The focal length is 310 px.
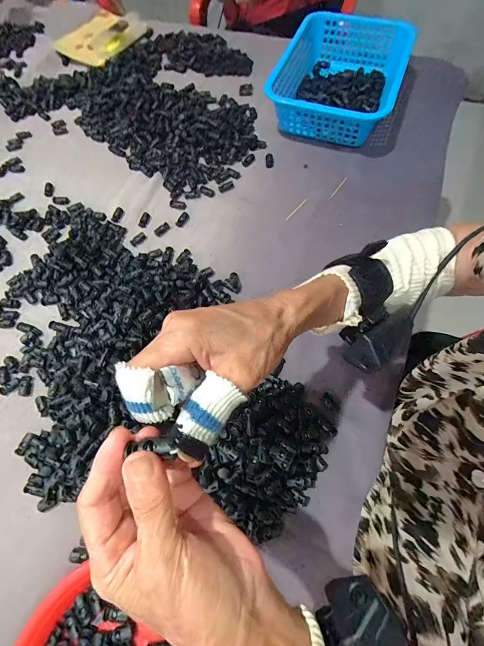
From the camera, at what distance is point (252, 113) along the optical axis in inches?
25.21

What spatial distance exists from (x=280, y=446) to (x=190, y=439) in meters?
0.224

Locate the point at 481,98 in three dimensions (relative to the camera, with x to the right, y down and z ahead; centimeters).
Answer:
(111.2, -104.2, 144.9)

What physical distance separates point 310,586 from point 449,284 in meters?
0.337

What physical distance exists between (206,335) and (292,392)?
258mm

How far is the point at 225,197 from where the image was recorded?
0.556 m

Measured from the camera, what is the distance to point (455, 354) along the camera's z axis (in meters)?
0.302

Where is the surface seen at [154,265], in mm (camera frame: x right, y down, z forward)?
(-137, -90, 494)

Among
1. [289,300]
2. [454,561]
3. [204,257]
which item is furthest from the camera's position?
[204,257]

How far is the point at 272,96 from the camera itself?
0.545 metres

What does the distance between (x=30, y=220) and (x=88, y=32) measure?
0.545m

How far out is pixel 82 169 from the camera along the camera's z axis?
61.2 centimetres

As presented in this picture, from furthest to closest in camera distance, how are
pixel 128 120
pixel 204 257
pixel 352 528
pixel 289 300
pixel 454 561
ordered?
pixel 128 120
pixel 204 257
pixel 352 528
pixel 454 561
pixel 289 300

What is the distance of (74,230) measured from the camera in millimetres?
538

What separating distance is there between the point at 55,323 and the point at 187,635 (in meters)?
0.438

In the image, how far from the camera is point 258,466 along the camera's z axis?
35.1 centimetres

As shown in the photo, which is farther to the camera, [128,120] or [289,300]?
[128,120]

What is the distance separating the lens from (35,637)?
324 millimetres

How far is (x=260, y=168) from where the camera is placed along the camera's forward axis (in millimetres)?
586

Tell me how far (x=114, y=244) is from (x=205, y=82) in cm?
45.1

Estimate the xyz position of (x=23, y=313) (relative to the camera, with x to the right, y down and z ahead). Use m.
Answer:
(-0.336, -0.015, 0.486)

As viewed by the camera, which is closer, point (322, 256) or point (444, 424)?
point (444, 424)
